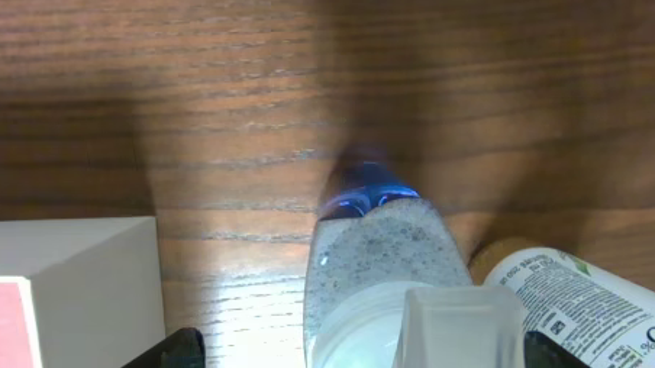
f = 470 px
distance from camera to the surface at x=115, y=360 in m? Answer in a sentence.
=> It's about 0.174 metres away.
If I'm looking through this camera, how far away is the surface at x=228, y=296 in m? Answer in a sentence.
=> Its depth is about 0.221 metres.
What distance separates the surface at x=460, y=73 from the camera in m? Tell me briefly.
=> Estimated at 0.209 metres.
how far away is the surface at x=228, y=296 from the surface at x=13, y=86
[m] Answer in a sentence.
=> That's roughly 0.130 metres.
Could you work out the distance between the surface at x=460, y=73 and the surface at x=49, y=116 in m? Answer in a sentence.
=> That's roughly 0.182 metres.
